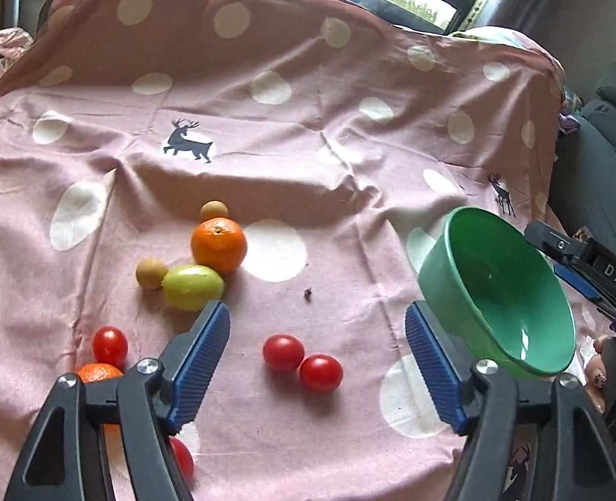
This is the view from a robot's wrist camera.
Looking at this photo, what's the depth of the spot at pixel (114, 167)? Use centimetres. 23.4
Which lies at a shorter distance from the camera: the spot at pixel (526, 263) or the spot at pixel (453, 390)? spot at pixel (453, 390)
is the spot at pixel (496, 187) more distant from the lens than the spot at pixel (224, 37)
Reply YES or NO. YES.
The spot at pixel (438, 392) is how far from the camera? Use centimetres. 8.0
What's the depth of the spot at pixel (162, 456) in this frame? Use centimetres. 4.8
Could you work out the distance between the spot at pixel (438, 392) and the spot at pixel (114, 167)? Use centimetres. 29.2
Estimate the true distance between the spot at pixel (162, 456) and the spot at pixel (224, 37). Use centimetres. 55.6
